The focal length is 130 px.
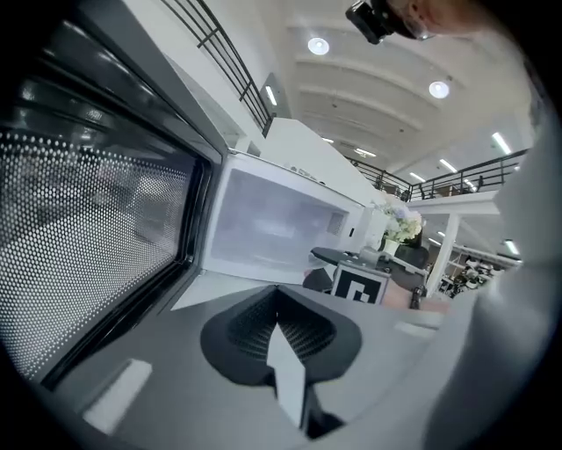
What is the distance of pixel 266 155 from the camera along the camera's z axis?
10.154 feet

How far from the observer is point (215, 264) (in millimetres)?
254

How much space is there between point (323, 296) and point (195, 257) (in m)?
0.198

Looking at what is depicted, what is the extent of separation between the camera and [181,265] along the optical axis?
6.61 inches

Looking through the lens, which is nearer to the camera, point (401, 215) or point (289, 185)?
point (289, 185)

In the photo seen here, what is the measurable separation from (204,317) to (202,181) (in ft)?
0.541

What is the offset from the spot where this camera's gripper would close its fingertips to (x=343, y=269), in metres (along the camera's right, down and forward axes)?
(0.059, -0.007, 0.014)

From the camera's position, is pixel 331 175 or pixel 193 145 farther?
pixel 331 175

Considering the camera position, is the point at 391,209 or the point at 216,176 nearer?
the point at 216,176

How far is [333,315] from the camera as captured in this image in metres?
0.061

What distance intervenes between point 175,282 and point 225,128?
3485 millimetres

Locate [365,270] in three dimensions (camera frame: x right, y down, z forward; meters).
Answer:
(0.080, 0.043, 0.105)

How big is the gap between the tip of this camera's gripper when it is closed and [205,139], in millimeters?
166

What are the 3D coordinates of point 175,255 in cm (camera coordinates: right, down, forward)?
(-15.1, 4.6, 16.4)

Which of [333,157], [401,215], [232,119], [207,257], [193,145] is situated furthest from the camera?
[333,157]

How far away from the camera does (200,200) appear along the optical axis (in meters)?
0.172

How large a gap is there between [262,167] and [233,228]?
5.14 inches

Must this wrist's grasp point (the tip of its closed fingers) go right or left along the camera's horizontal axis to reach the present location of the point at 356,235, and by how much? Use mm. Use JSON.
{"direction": "right", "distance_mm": 194}

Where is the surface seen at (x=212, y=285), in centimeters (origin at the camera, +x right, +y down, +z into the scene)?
(-12.8, 11.9, 22.8)

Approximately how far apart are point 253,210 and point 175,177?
0.157 metres

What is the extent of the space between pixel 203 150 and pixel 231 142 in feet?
11.455

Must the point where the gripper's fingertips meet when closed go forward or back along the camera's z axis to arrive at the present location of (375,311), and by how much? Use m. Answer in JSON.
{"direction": "back", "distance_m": 0.052}

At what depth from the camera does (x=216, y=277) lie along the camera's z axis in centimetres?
25.0

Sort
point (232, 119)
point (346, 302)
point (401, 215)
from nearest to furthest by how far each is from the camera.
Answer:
point (346, 302) < point (401, 215) < point (232, 119)

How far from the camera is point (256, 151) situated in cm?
316.9

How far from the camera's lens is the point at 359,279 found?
0.107m

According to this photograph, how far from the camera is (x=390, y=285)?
4.89 inches
